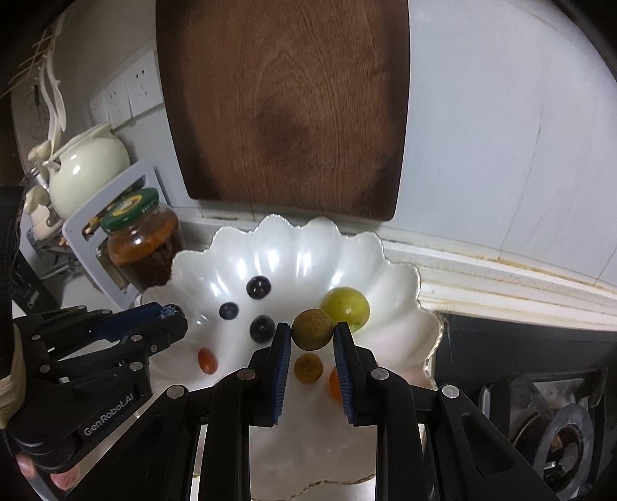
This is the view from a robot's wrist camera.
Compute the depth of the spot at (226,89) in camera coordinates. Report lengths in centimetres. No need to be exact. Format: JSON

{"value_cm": 18}

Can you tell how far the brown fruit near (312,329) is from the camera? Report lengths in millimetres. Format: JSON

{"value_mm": 114}

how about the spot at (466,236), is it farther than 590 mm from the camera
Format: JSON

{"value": false}

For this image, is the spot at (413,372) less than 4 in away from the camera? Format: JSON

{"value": false}

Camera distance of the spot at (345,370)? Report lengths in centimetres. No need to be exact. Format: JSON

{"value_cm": 9}

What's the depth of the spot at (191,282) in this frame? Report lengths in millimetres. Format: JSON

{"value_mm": 253}

